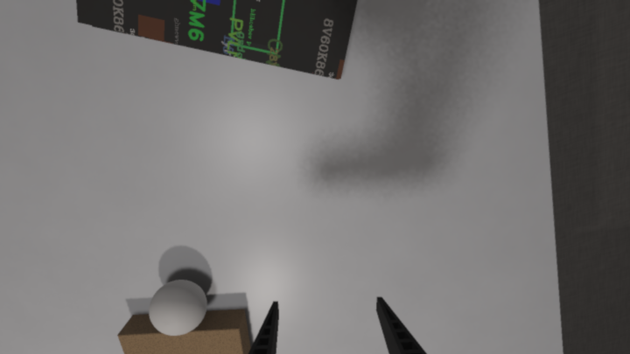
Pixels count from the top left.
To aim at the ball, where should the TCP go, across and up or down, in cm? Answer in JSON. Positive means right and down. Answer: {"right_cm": -13.7, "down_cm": 9.4}
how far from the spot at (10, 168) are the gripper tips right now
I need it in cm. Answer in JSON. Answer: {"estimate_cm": 34.3}
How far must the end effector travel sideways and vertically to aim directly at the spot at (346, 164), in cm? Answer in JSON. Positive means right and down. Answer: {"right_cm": 3.2, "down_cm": -3.7}
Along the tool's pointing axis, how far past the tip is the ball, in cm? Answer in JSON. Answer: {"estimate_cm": 11.6}
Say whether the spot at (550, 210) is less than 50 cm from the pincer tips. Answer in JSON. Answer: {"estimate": true}
